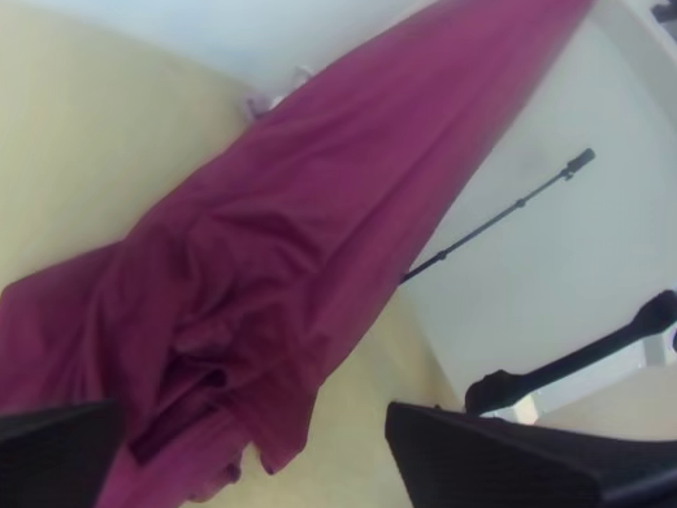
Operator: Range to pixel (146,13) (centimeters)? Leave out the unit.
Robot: 63
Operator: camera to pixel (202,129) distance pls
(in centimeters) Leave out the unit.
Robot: 54
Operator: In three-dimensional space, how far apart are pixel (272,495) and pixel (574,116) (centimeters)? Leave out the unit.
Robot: 179
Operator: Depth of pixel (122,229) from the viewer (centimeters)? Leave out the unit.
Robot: 32
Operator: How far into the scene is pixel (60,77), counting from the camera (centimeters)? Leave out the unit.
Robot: 35
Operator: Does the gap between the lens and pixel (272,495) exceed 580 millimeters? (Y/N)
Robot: N.
